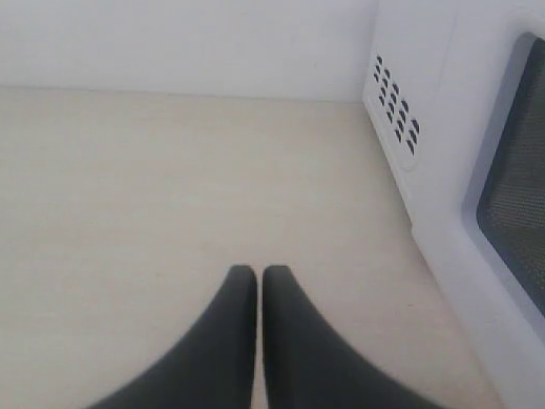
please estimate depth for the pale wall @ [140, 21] 601 millimetres.
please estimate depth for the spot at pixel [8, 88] 658 millimetres.
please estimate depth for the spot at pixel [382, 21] 562 millimetres.
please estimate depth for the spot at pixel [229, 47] 622 millimetres.
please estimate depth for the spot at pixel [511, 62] 295 millimetres.
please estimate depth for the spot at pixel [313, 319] 89 millimetres.
